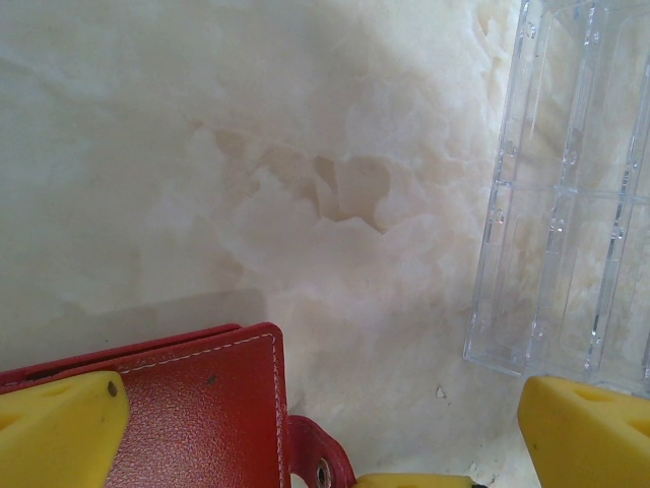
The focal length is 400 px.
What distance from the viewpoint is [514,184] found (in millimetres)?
226

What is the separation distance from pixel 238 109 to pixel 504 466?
0.307 meters

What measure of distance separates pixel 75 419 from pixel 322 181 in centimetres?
9.8

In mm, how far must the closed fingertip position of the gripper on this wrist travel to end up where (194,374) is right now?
34

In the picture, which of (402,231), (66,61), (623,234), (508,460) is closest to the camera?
(66,61)

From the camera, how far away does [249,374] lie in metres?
0.113

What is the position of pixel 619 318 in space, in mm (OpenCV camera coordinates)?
(169, 40, 222)

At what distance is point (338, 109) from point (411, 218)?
0.197 ft

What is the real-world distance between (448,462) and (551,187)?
0.169 meters

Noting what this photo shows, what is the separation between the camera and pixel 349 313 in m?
0.159

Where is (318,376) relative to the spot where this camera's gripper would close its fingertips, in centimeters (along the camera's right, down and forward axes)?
(-0.1, 1.6, 6.0)

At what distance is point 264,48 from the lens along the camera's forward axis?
118 millimetres

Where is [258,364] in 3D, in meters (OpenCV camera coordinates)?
(-0.017, 0.034, 0.115)

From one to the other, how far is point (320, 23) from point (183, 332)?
106 mm

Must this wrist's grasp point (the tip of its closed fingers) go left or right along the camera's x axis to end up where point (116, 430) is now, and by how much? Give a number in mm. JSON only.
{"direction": "left", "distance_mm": 47}

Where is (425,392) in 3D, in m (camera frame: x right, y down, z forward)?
(0.055, 0.074, 0.204)

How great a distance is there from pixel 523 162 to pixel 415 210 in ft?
0.322

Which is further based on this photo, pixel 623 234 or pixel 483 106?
pixel 623 234

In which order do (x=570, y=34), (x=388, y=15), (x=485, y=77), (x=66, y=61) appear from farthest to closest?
(x=570, y=34) > (x=485, y=77) > (x=388, y=15) > (x=66, y=61)

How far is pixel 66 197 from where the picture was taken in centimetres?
9.3

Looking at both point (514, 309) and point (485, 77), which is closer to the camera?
point (485, 77)

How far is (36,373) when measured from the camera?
91 millimetres

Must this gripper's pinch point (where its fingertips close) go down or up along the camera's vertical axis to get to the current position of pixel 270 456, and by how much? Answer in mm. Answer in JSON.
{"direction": "down", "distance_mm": 29}

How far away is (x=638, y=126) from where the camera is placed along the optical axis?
0.690 ft

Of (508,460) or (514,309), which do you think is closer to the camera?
(514,309)

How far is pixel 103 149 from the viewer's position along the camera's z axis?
0.096 meters

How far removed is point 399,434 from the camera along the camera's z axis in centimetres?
19.6
